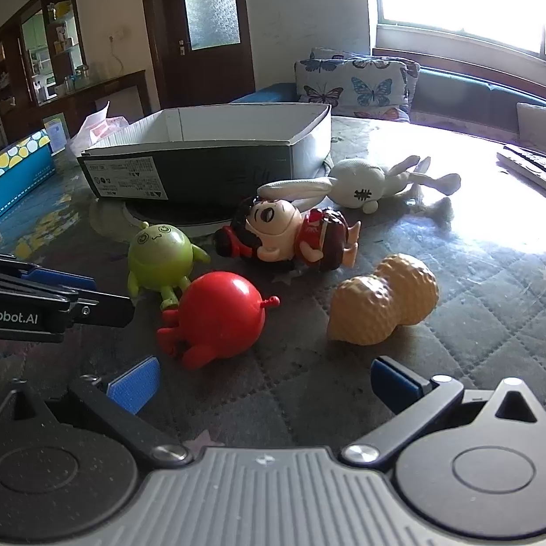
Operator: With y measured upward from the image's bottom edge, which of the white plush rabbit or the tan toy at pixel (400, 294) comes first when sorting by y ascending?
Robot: the tan toy
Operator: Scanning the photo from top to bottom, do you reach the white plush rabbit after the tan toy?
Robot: no
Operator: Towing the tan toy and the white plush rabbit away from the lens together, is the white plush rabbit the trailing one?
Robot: no
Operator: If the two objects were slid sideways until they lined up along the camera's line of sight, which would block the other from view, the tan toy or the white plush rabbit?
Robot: the tan toy
